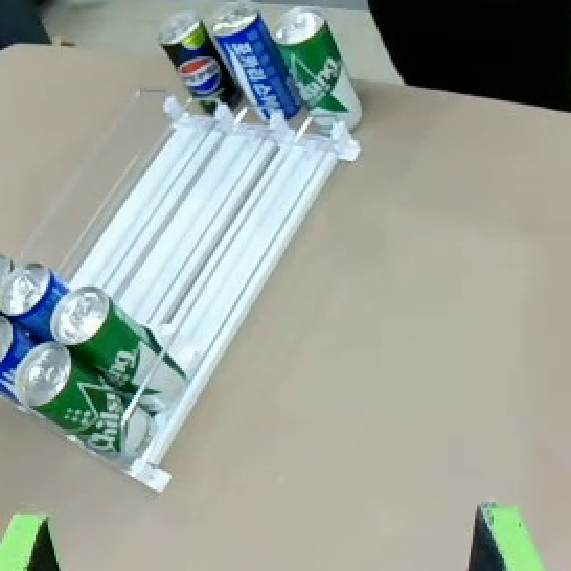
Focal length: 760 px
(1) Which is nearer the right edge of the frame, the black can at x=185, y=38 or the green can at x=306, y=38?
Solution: the green can
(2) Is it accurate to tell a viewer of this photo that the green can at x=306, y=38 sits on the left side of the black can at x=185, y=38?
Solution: no
